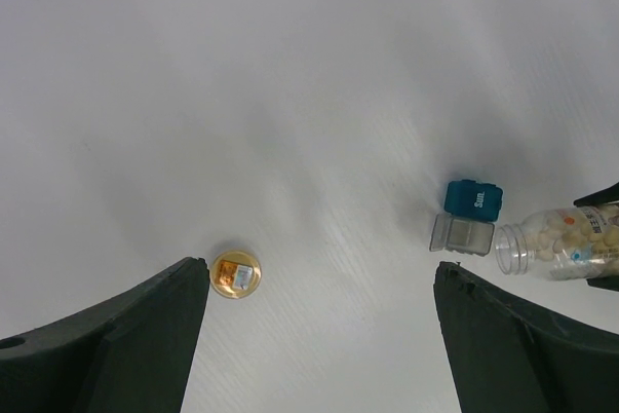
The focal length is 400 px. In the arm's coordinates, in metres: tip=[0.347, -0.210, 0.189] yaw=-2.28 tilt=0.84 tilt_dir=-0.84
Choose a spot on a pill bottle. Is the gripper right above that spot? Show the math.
Pill bottle: pixel (608, 239)
Where the gripper would land: (290, 232)
Gap right in the image ≈ 0.198 m
Gap up in the image ≈ -0.001 m
Image right, in the arm's axes = (cos(yaw), sin(yaw)) = (cos(-2.28), sin(-2.28)) = (-0.651, -0.759)
Image up, in the arm's axes = (-sin(yaw), cos(yaw)) = (0.759, -0.651)
Move = gap right × image right + gap up × image up = 0.198 × (-0.651, -0.759) + (-0.001) × (0.759, -0.651) = (-0.130, -0.150) m
New position = tip + move = (0.347, -0.210) + (-0.130, -0.150) = (0.217, -0.360) m
Distance to move = √((-0.130)² + (-0.150)²) = 0.198 m
Lined up (within 0.02 m)? 0.198 ≥ 0.02, so no
